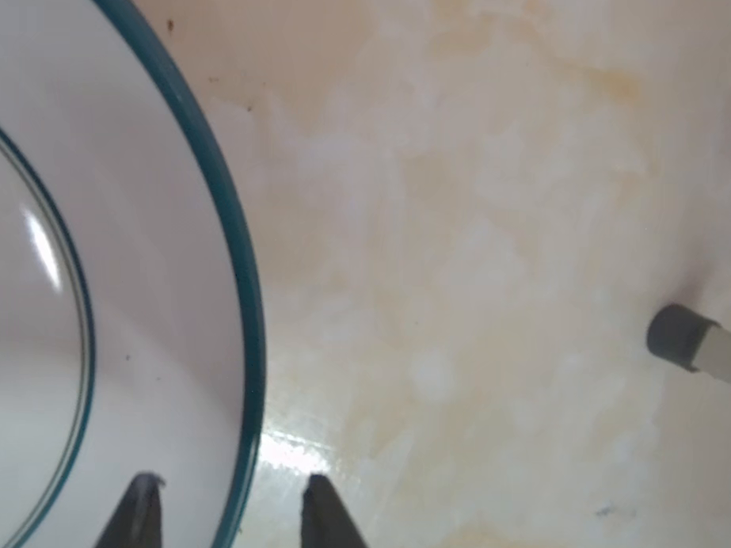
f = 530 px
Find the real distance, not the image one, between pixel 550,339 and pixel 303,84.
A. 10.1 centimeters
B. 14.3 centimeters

A

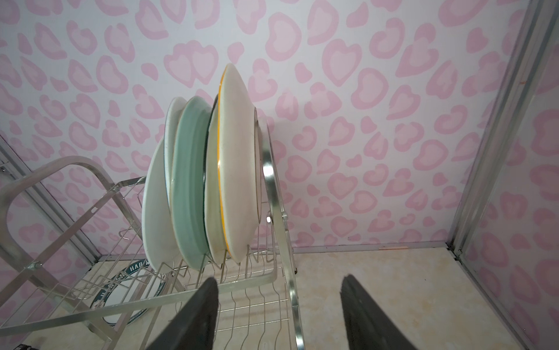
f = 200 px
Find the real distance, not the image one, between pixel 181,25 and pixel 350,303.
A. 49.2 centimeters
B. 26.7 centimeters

A

